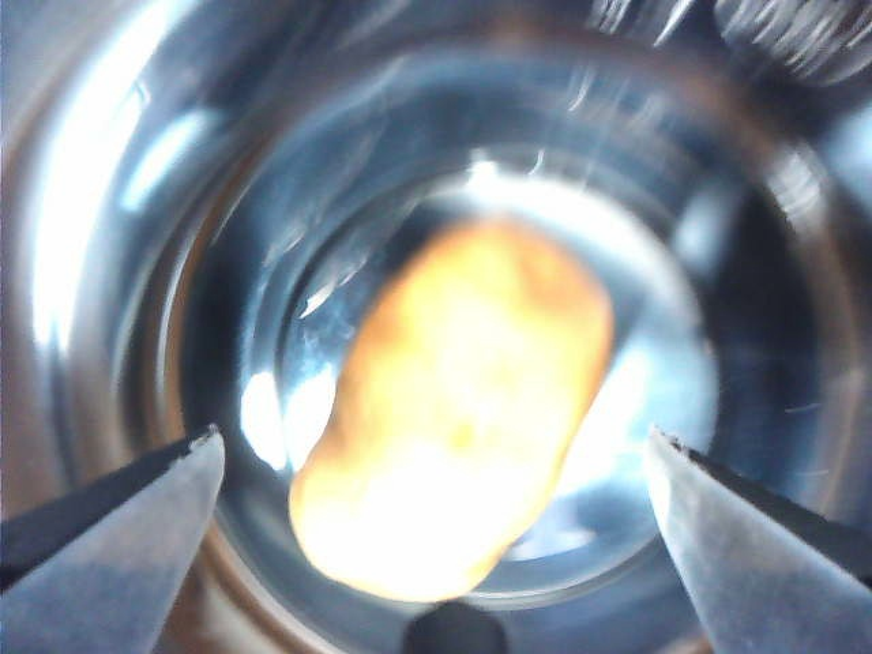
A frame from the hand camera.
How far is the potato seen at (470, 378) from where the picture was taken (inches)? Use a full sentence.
From the lens, the potato seen at (470, 378) is about 4.7 inches away.
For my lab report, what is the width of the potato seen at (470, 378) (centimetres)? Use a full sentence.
The real width of the potato seen at (470, 378) is roughly 4.7 centimetres.
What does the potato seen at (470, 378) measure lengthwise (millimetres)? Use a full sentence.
The true length of the potato seen at (470, 378), not its pixel size, is 84 millimetres.
